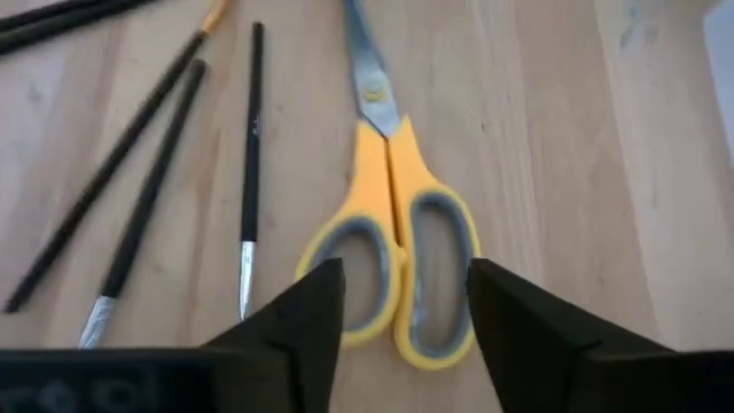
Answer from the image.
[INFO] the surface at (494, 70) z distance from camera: 7.3 inches
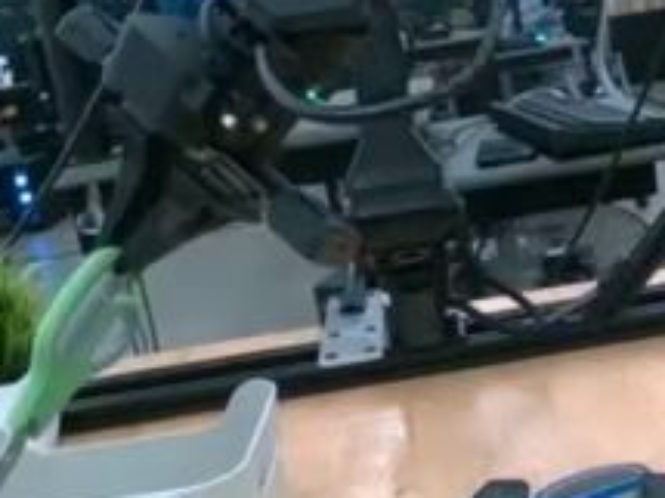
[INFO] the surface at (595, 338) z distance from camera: 29.5 inches
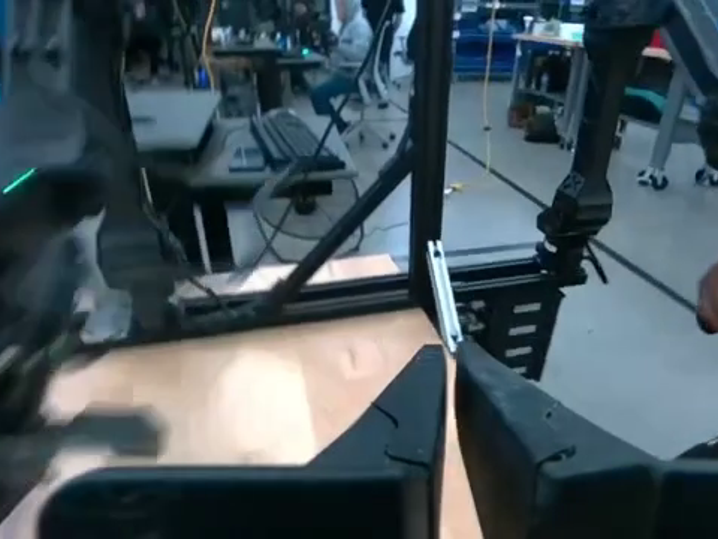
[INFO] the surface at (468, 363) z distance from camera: 3.6 inches
